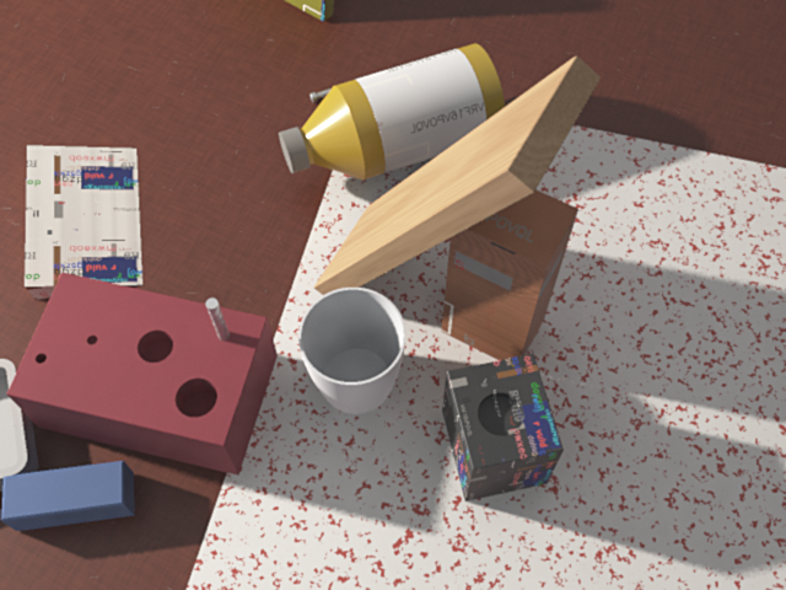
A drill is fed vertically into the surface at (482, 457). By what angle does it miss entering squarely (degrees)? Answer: 0
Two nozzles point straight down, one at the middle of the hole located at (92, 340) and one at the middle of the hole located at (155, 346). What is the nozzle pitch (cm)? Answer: 4
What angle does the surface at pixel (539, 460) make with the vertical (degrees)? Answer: 1
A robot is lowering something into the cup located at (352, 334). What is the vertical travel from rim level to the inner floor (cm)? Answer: 7
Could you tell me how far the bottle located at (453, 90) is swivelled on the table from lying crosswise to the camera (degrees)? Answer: 21
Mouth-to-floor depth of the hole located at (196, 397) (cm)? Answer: 2
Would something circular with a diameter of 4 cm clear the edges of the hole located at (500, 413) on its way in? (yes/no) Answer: No
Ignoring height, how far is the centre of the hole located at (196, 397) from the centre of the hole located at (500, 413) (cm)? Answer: 18
